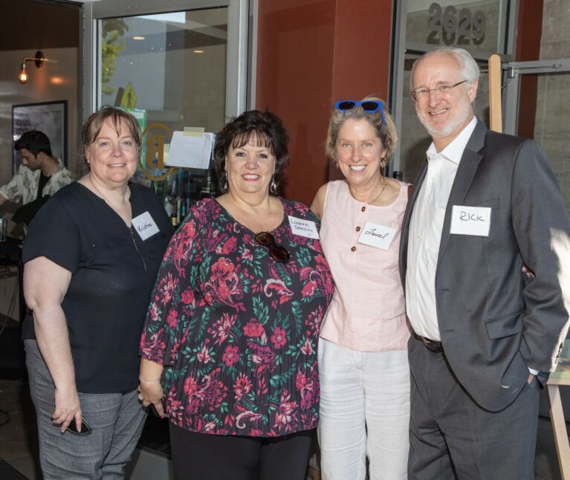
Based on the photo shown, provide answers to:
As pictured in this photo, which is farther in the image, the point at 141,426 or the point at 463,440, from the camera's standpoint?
the point at 141,426

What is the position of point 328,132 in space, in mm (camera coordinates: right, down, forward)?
(169, -415, 2486)

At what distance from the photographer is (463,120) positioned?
6.89 feet

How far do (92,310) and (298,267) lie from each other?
2.39ft

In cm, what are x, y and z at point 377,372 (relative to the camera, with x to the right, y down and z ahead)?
(33, 47, 227)

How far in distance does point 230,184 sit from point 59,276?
684 mm

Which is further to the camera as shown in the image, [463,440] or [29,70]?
[29,70]

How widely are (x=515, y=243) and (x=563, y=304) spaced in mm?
224

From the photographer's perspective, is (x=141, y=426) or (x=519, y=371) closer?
(x=519, y=371)

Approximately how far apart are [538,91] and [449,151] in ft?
10.4

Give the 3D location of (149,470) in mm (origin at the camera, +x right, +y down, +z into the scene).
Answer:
(-713, 1216, 3391)

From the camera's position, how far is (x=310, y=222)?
246 cm

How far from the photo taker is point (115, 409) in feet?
7.64

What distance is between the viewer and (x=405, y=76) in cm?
457

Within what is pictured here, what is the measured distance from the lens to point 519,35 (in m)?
4.72

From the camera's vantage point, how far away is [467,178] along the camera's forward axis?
6.59 feet

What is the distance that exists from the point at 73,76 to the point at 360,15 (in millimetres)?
5214

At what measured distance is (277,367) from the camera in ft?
7.12

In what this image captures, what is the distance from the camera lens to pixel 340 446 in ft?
7.60

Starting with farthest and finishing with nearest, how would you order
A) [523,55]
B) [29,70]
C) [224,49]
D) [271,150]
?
[29,70] → [523,55] → [224,49] → [271,150]

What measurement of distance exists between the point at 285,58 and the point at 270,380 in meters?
1.67

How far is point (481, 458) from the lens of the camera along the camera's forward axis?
2068 mm

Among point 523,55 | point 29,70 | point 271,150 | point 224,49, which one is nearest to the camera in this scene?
point 271,150
